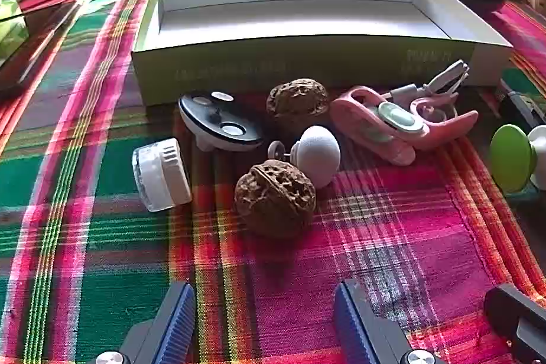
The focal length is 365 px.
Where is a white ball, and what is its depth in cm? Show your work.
Position in the image: (321, 153)
Edge pixels: (301, 137), (336, 173)
Size in pixels = √((336 - 301)² + (173 - 137)²) = 50 px
True size ≈ 2.1 cm
Depth = focal length · true size / size in pixels = 365 · 2.1 / 50 = 15.3 cm
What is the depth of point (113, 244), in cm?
14.0
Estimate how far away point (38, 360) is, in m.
0.107
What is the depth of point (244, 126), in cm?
15.9
